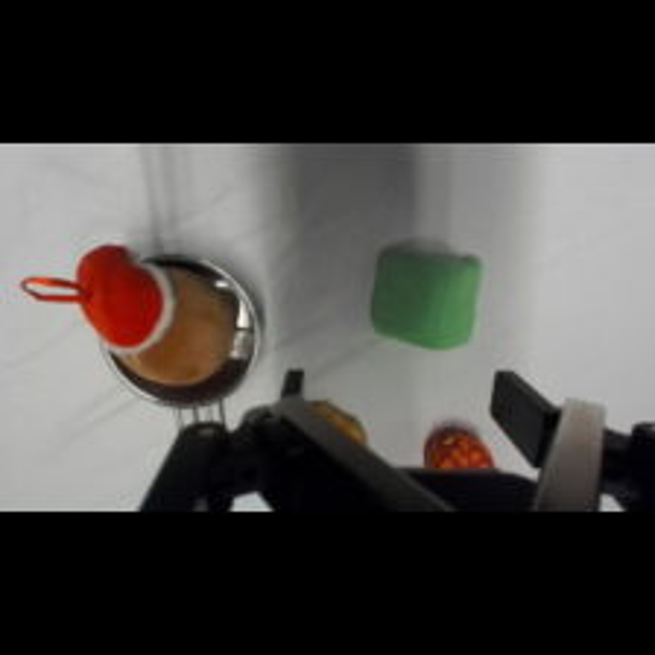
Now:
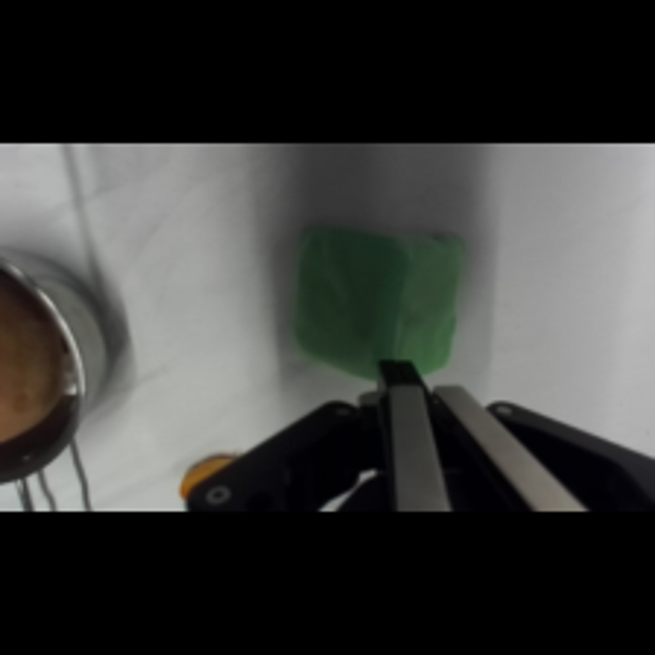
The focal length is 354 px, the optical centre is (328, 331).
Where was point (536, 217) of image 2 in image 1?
[525, 251]
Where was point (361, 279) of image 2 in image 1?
[421, 287]
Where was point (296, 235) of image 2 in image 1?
[376, 259]
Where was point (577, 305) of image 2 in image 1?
[551, 307]
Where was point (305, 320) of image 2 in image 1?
[383, 311]
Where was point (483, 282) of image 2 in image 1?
[492, 291]
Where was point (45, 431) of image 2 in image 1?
[222, 375]
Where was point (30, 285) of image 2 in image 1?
[235, 285]
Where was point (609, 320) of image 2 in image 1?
[572, 317]
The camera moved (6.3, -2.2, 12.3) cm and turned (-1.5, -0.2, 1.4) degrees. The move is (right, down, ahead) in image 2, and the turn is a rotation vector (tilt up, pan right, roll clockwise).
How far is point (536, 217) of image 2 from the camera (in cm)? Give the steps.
Same point in image 1: (525, 251)
Lens distortion: small
Corrected for the turn = (525, 251) rotated by (1.5, 0.2, -1.4) degrees = (526, 236)
Parallax in y = 236 - 217 = 19 px
Pixels from centre = 236 - 331 = -95 px
Depth = (focal length * move down - pixels from centre * move ahead) / parallax = (354 * (-2.2) - (-95) * 12.3) / 19 = (-778.8 - (-1168.5)) / 19 = 389.7 / 19 = 20.5 cm
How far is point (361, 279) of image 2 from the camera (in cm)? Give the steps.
Same point in image 1: (421, 287)
Lens distortion: small
Corrected for the turn = (421, 287) rotated by (1.5, 0.2, -1.4) degrees = (421, 275)
Parallax in x = 421 - 361 = 60 px
Pixels from centre = 421 - 328 = 93 px
Depth = (focal length * move right - pixels from centre * move ahead) / parallax = (354 * 6.3 - 93 * 12.3) / 60 = (2230.2 - 1143.9) / 60 = 1086.3 / 60 = 18.1 cm
